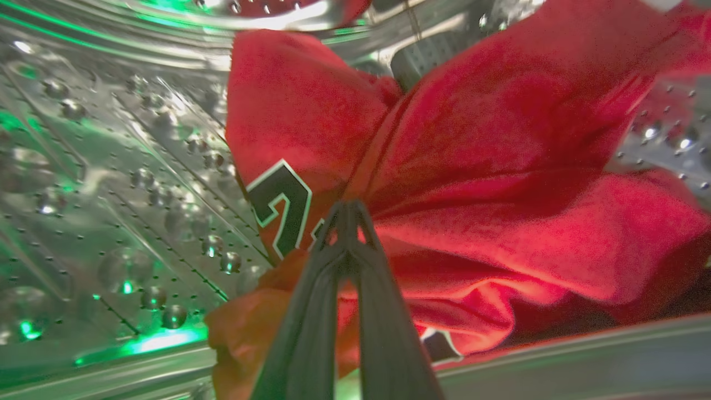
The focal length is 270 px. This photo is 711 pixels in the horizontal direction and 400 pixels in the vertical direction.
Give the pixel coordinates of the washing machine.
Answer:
(83,166)

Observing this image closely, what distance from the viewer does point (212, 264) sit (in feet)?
0.62

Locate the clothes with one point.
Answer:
[500, 166]

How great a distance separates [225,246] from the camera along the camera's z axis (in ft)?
0.65
